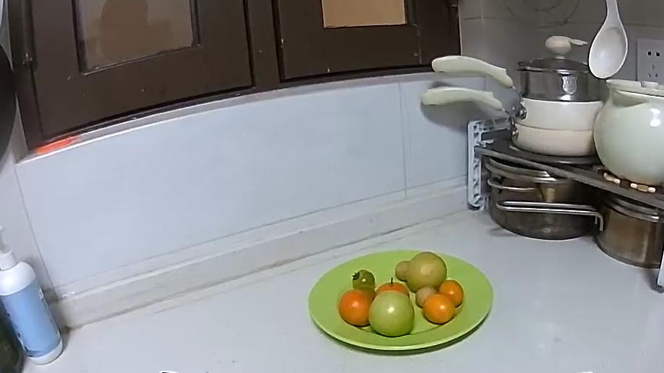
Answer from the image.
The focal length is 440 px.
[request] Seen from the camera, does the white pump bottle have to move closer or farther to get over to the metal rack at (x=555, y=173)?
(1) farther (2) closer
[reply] (1) farther
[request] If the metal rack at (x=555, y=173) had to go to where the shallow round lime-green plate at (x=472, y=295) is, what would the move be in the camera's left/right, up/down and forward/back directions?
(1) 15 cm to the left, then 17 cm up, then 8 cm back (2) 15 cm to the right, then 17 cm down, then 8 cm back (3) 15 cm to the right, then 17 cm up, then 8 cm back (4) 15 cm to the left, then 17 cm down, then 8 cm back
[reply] (4) 15 cm to the left, then 17 cm down, then 8 cm back
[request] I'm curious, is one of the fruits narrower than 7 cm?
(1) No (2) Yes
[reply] (2) Yes
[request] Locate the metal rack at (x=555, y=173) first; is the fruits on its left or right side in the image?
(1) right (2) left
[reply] (2) left
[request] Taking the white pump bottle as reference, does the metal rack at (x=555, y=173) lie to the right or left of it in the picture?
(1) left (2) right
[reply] (2) right
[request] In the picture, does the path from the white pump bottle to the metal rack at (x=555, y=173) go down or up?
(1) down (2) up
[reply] (2) up
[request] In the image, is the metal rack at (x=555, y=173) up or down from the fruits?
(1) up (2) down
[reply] (1) up
